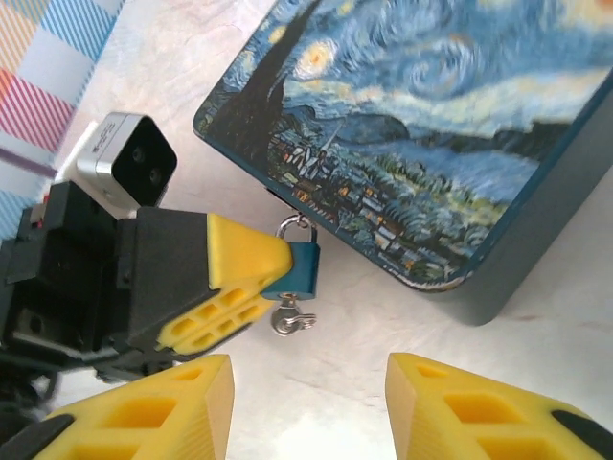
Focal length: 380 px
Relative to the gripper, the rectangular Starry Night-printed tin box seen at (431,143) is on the right.
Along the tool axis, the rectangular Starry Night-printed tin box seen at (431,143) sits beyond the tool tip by six centimetres.
